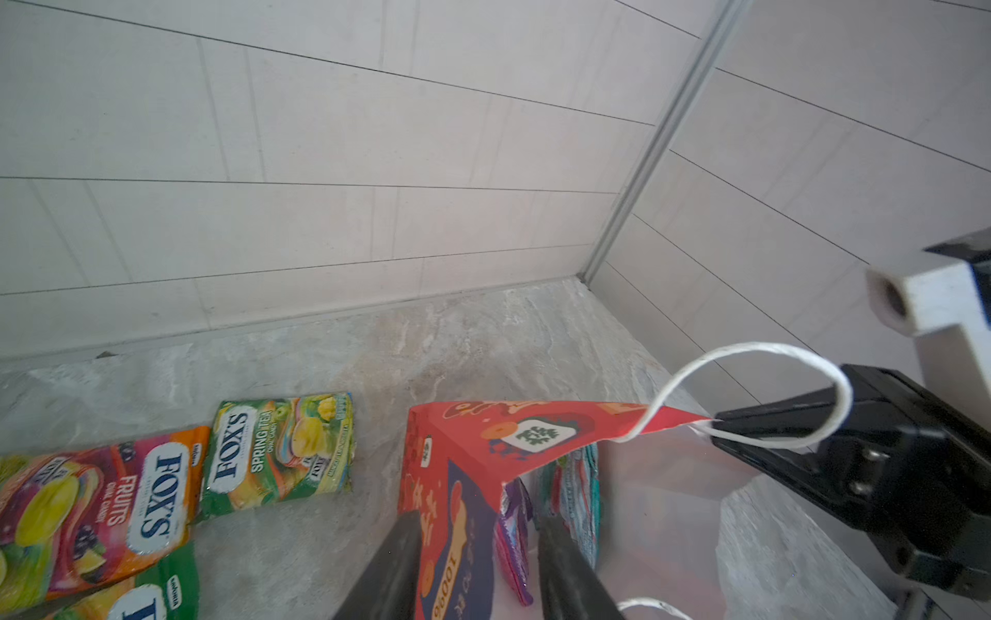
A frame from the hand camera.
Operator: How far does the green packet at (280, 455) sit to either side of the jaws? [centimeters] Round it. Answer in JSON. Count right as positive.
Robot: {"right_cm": -21}
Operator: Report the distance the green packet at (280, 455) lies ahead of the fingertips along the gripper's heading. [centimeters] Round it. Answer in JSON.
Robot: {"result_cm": 20}
